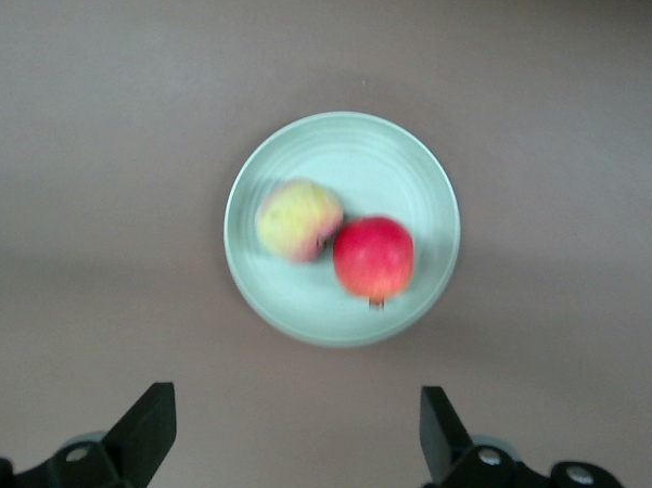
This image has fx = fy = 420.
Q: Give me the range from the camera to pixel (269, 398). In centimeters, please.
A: 46.3 cm
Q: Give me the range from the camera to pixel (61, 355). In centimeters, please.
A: 45.0 cm
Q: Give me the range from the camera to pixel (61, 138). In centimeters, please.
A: 40.7 cm
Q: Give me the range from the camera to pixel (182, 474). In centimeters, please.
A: 47.9 cm
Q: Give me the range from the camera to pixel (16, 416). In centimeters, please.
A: 46.3 cm
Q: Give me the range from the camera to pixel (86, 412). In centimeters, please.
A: 46.4 cm
